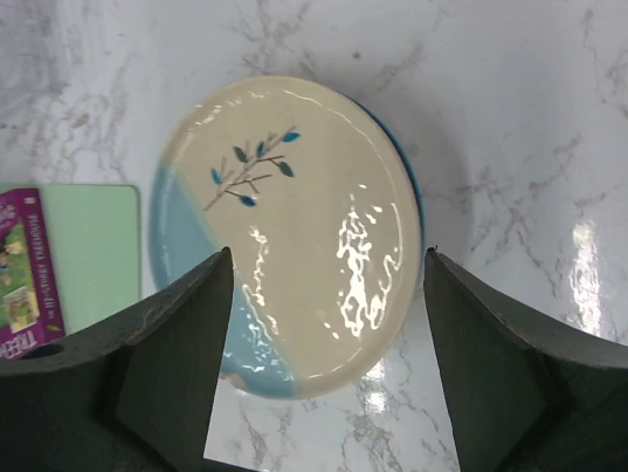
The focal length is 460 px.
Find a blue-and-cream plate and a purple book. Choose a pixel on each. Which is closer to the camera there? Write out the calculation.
Blue-and-cream plate: pixel (280, 173), depth ≈ 29.2 cm
Purple book: pixel (12, 315), depth ≈ 44.6 cm
Comparison: 29.2 < 44.6
Closer to the camera: blue-and-cream plate
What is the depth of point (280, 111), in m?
0.291
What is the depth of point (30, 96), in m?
0.466
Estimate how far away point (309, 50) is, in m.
0.329
